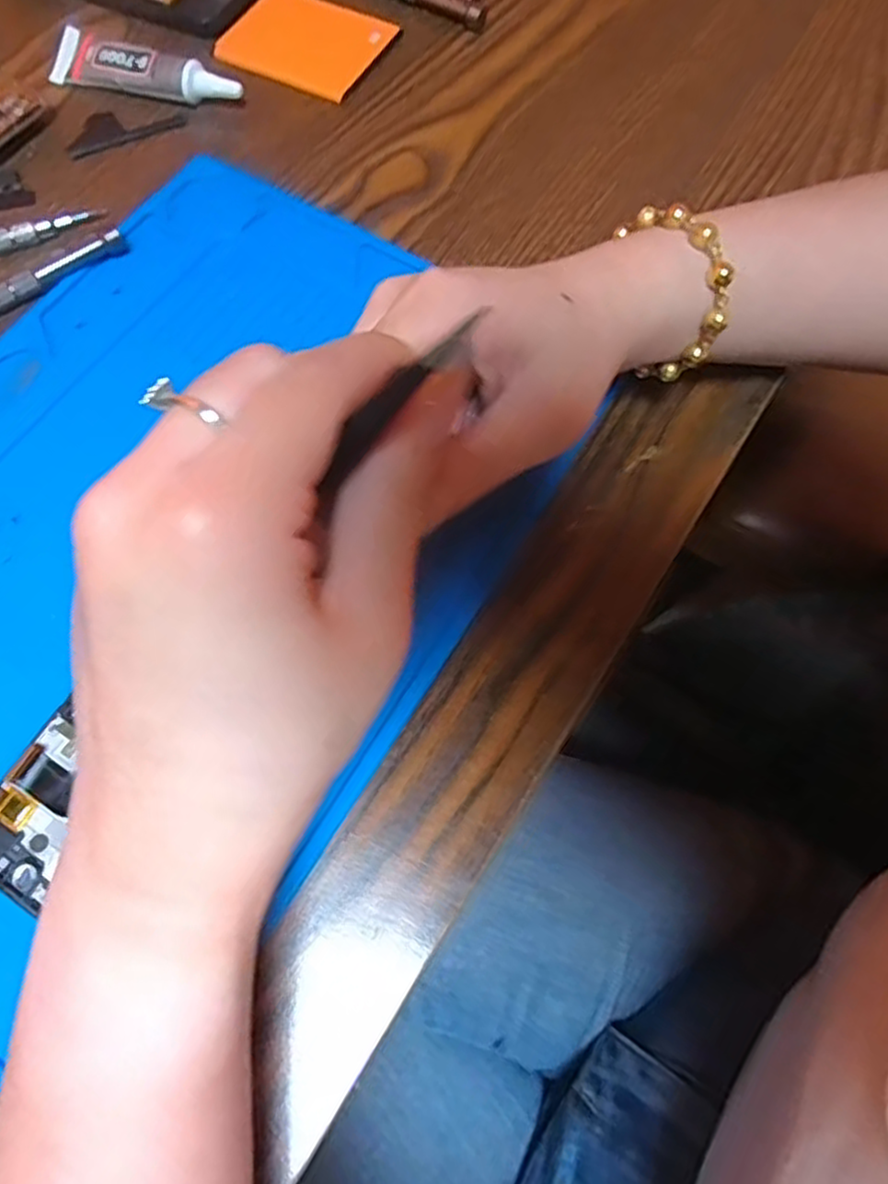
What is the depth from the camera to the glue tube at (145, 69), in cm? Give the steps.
Opposite edges: (56, 50), (240, 101)
Actual span across the view ≈ 9.7 cm
Span in pixels = sqrt((240 - 56)^2 + (101 - 50)^2) = 191 px
Focal length ≈ 720 px
Distance from the camera = focal length * actual span / span in pixels = 720 * 9.7 / 191 = 36.6 cm
